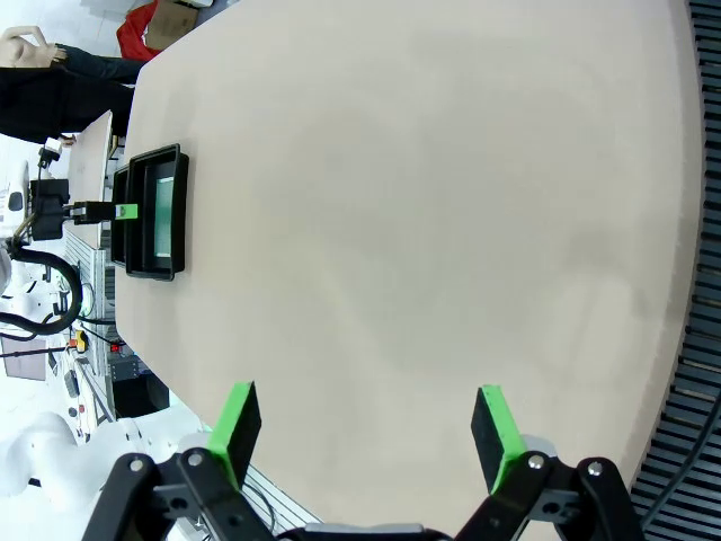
From the camera, how far is the surface at (206, 96)?
roughly 48.9 cm

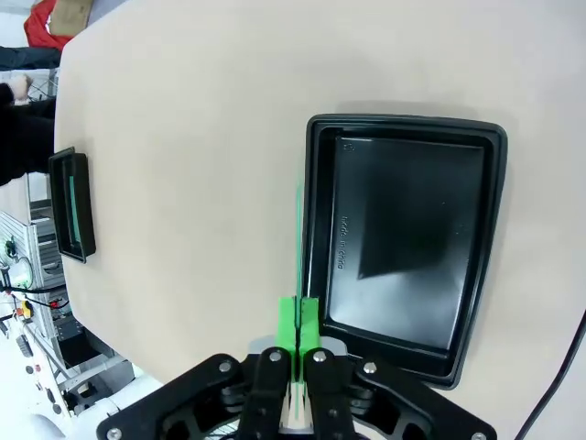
From the camera, how far is the BCB at pixel (298, 247)?
roughly 26.6 cm

